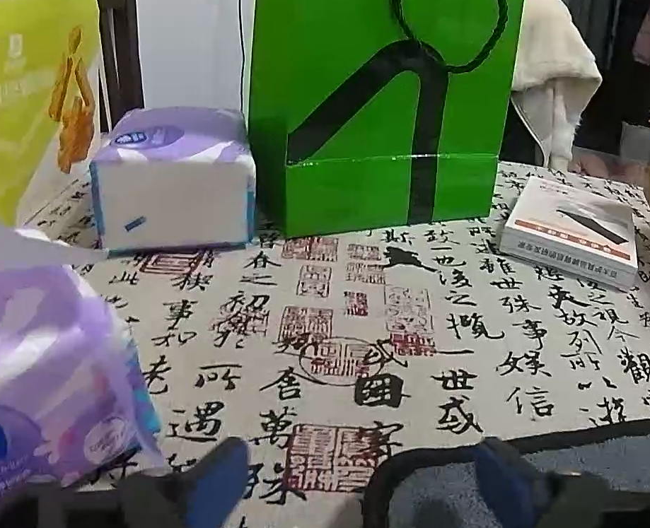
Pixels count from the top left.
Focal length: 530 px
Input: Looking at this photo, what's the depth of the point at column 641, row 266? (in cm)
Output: 34.8 centimeters.
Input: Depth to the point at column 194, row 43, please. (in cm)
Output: 135.1 centimeters.
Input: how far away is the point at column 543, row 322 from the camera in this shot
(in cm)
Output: 27.7 centimeters.
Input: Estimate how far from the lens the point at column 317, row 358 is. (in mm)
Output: 241 millimeters.
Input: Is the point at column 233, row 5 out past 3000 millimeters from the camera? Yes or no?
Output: No.
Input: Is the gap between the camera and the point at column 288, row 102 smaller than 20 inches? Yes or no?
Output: Yes.
